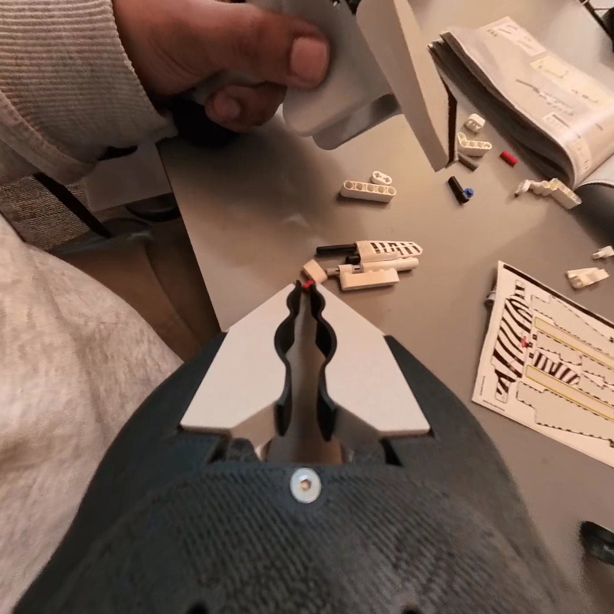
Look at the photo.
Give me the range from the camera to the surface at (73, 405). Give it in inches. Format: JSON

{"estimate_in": 3.6}

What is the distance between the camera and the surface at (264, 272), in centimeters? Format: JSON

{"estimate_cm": 15.6}

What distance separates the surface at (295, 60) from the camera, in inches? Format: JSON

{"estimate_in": 4.1}

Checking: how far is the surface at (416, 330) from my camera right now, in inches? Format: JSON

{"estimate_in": 6.5}

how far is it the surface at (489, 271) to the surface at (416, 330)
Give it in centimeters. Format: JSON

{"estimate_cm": 8.1}

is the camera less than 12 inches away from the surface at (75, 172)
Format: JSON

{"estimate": true}

